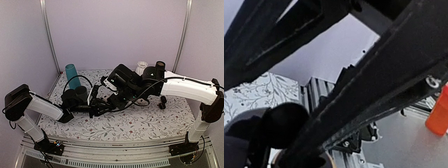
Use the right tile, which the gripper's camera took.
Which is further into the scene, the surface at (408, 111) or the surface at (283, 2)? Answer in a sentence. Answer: As for the surface at (408, 111) and the surface at (283, 2), the farther away is the surface at (408, 111).
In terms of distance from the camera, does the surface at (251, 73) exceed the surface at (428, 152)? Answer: no
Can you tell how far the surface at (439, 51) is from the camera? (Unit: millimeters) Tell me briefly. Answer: The surface at (439, 51) sits 66 mm from the camera.
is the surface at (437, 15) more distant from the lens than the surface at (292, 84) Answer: no
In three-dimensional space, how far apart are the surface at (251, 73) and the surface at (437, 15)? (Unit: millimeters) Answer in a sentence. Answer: A straight line from the surface at (251, 73) to the surface at (437, 15) would be 74 mm long.
